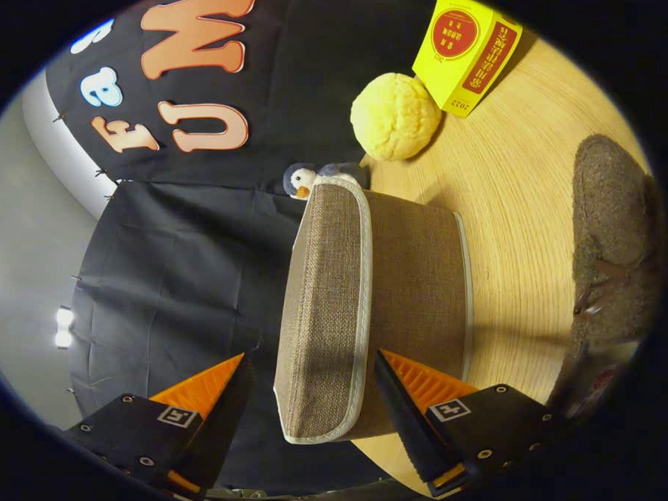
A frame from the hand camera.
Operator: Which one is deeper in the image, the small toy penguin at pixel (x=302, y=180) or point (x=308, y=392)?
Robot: small toy penguin at pixel (x=302, y=180)
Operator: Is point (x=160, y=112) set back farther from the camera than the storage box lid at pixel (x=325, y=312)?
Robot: yes
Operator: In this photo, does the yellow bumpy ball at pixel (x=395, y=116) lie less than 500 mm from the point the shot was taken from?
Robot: yes
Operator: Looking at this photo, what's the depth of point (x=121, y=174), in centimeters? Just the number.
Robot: 92.3
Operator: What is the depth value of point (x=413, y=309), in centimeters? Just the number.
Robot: 20.3
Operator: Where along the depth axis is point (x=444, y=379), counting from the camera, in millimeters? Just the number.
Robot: 100
